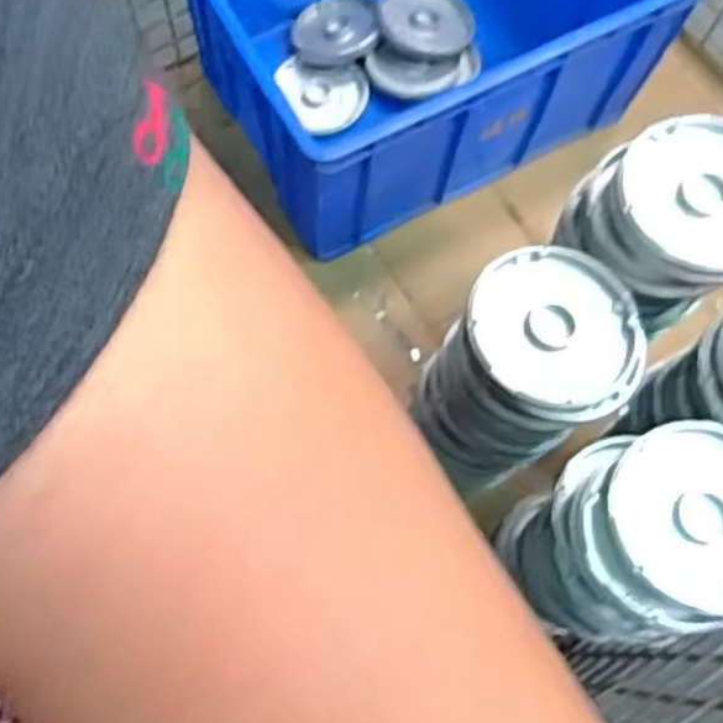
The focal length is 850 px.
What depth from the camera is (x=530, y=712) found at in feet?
0.57

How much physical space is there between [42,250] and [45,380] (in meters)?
0.02

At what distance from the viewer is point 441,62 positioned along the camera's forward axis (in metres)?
1.20

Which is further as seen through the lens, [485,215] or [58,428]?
[485,215]

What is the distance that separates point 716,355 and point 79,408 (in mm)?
703

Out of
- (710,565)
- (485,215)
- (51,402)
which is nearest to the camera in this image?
(51,402)

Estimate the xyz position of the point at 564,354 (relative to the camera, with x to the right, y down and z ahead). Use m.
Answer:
(0.165, -0.008, 0.720)

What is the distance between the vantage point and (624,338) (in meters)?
0.74

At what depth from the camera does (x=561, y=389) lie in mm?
712

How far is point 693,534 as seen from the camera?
68.8 cm

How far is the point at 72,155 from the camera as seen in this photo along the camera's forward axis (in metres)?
0.11

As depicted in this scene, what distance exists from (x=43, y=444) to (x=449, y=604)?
0.300 ft

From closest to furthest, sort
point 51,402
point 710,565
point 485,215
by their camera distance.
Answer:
1. point 51,402
2. point 710,565
3. point 485,215

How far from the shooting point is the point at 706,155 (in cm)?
74.1

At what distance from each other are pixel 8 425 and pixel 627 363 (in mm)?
670

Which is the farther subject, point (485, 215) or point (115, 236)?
point (485, 215)

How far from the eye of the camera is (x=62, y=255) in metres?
0.11

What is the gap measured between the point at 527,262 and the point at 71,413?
0.67m

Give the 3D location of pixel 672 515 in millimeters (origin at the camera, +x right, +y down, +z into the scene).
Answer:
(238, 117, 694)

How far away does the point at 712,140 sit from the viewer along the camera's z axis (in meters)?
0.75

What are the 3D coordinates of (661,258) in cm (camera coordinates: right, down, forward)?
(24.5, -8.6, 72.1)

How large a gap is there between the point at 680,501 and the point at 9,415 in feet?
2.19
